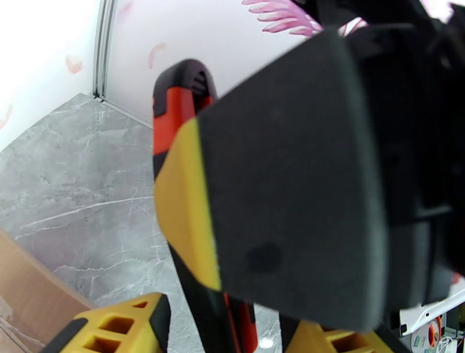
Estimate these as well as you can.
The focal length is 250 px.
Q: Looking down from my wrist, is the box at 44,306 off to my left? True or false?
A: true
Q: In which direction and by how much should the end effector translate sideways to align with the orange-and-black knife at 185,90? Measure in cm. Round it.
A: 2 cm left
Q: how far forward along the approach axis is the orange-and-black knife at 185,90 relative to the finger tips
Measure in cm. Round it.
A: 4 cm
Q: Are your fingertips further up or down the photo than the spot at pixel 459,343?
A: up
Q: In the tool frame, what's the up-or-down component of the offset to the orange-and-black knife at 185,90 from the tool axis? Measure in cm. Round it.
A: 7 cm up
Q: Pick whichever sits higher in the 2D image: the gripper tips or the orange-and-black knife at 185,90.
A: the orange-and-black knife at 185,90
